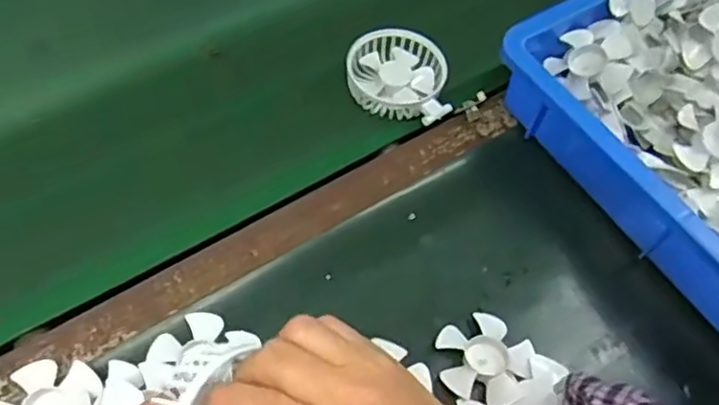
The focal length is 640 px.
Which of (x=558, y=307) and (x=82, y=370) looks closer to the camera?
(x=82, y=370)

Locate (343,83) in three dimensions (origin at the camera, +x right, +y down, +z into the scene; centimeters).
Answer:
(-1.6, -11.1, 59.8)

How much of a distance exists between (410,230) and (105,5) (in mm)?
437

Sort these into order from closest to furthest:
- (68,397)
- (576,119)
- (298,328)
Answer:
(298,328) → (68,397) → (576,119)

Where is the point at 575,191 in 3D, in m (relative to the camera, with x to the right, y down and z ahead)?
(0.189, -0.010, 0.567)

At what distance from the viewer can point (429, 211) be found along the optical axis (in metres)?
0.535

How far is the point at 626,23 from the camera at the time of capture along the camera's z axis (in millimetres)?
568

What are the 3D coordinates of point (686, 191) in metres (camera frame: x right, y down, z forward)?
(0.259, -0.009, 0.514)

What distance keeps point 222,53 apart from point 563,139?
1.060ft

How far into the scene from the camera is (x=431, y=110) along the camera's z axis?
0.575 m

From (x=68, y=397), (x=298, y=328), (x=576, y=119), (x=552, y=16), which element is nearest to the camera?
(x=298, y=328)

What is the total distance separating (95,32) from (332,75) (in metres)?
0.286

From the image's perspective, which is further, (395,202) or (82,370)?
(395,202)

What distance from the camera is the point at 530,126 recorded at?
0.575m

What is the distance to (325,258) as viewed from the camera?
0.500 meters

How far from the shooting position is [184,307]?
47.2 cm

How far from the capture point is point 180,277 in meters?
0.486

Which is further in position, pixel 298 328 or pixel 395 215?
pixel 395 215

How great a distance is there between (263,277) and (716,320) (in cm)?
35.0

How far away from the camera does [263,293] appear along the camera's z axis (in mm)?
482

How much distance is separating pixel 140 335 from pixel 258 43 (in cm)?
29.3

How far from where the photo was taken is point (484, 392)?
0.455 metres

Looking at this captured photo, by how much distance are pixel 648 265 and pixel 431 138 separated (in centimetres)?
21.1
